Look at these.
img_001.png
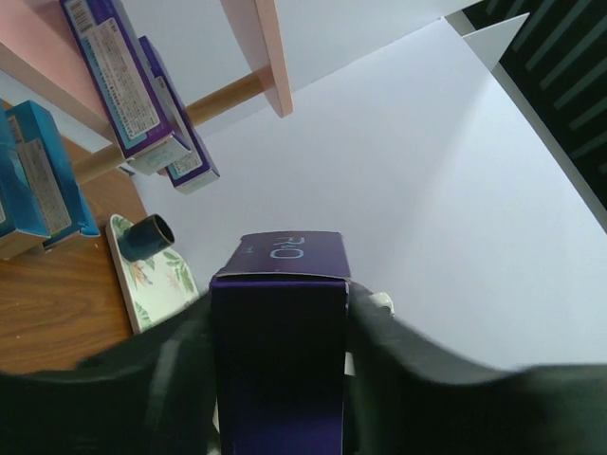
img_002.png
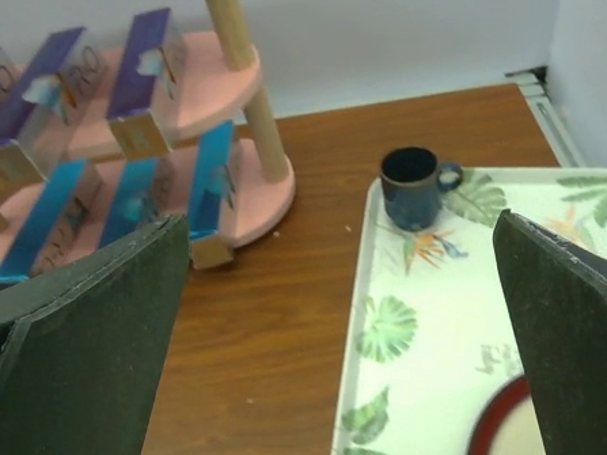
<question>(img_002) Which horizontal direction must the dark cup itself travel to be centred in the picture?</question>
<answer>left</answer>
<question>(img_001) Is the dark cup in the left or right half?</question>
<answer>left</answer>
